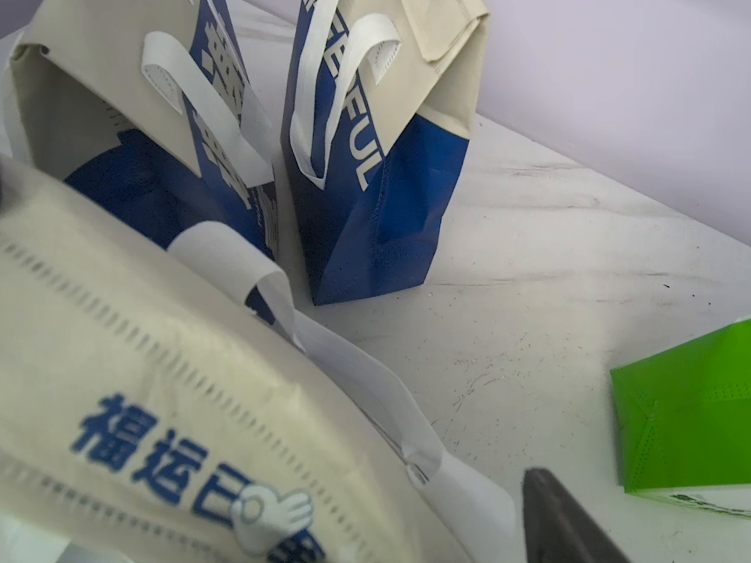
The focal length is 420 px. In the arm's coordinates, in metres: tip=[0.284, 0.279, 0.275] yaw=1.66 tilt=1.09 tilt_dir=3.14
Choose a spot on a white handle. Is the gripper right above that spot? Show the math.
White handle: at (171, 69)
Where the gripper would land: (328, 548)
Gap right in the image ≈ -0.103 m
Gap up in the image ≈ 0.173 m
Image right, in the arm's axes = (cos(yaw), sin(yaw)) = (cos(1.66), sin(1.66)) = (-0.089, 0.996)
Image up, in the arm's axes = (-sin(yaw), cos(yaw)) = (-0.996, -0.089)
Move = gap right * image right + gap up * image up = -0.103 * (-0.089, 0.996) + 0.173 * (-0.996, -0.089) = (-0.163, -0.118) m
Goal = tip + move = (0.284, 0.279) + (-0.163, -0.118) = (0.121, 0.161) m
Length of the move = sqrt((-0.163)^2 + (-0.118)^2) = 0.201 m
Lined up (within 0.02 m)? 0.201 >= 0.02, so no
